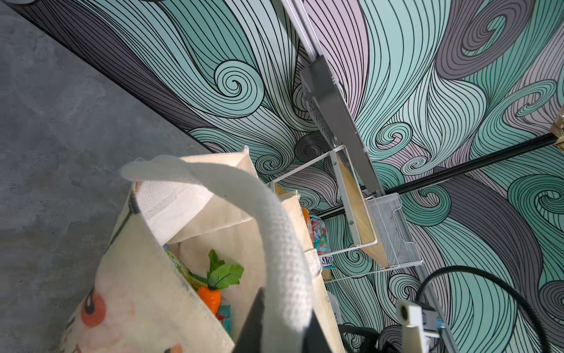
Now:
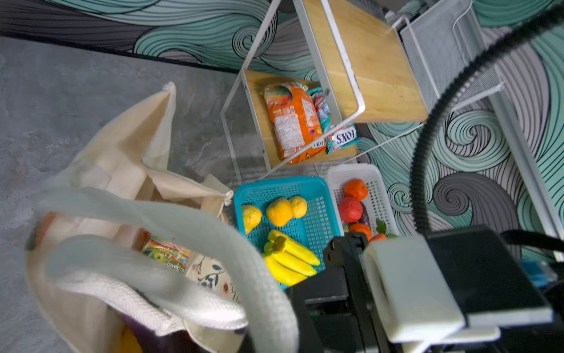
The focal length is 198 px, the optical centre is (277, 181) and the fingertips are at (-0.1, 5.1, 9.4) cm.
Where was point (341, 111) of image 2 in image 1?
[360, 238]
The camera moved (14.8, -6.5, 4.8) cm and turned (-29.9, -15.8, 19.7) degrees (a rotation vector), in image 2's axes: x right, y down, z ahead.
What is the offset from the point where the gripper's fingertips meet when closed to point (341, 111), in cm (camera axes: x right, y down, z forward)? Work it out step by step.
Match in image 1: (360, 238)
Lens distortion: small
With the camera's turn undone = (360, 238) rotated by (29.9, 15.8, -19.7) degrees = (437, 84)
Parallax in x = 437 - 341 = 96 px
Pixels from centre = 437 - 277 = 160 px
Depth = (focal length * move right - pixels from centre * move ahead) / parallax = (198 * 14.8 - 160 * 4.8) / 96 = (2930.4 - 768) / 96 = 2162.4 / 96 = 22.5 cm
Right of the camera ~ 7.3 cm
Down from the camera ~ -7.4 cm
From the fingertips = (right, down, depth) - fingertips = (7.3, -7.4, 22.5) - (-0.1, 5.1, 9.4) = (7.4, -12.5, 13.1) cm
Between the fingers? no
